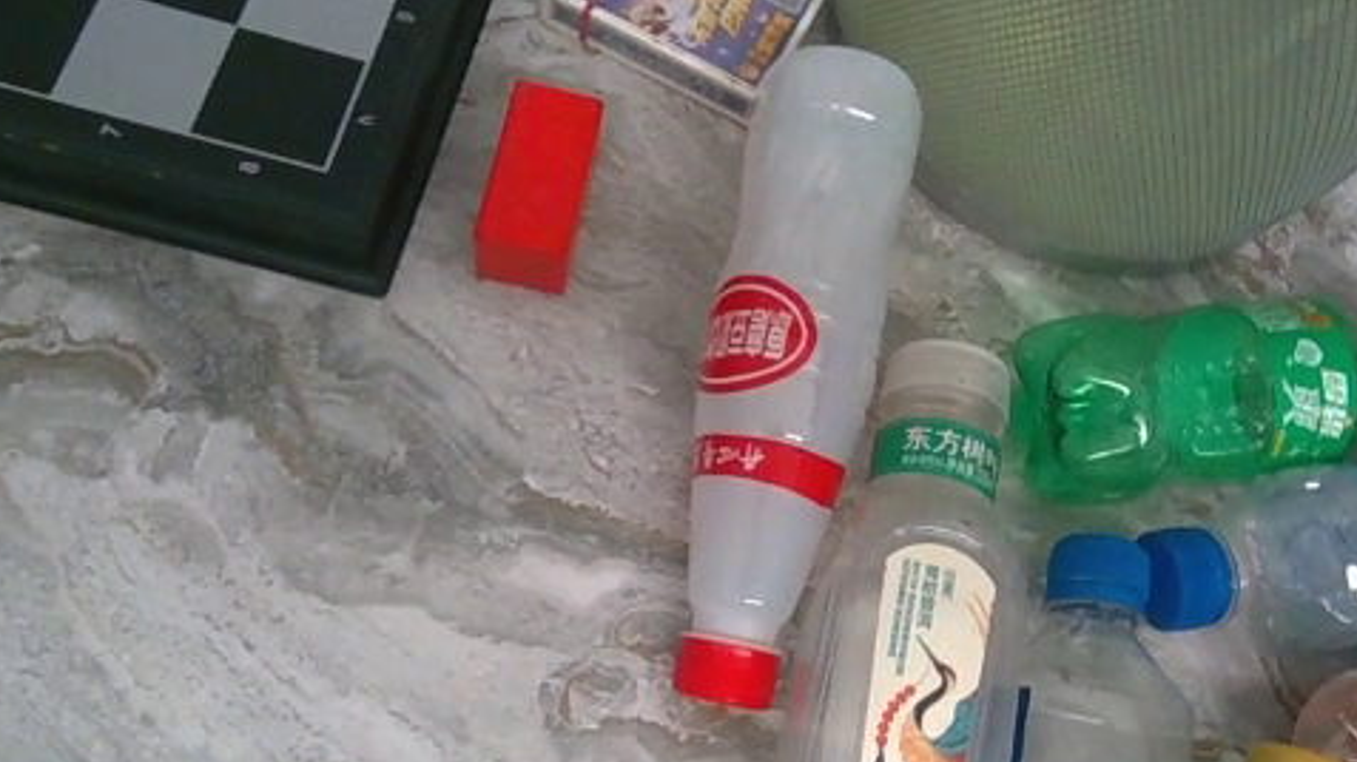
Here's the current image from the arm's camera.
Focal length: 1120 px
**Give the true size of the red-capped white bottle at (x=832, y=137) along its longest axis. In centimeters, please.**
Looks like 20.3 cm.

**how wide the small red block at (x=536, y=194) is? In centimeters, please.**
Just about 3.0 cm.

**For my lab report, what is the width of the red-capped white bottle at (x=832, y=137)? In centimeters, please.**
The red-capped white bottle at (x=832, y=137): about 5.1 cm.

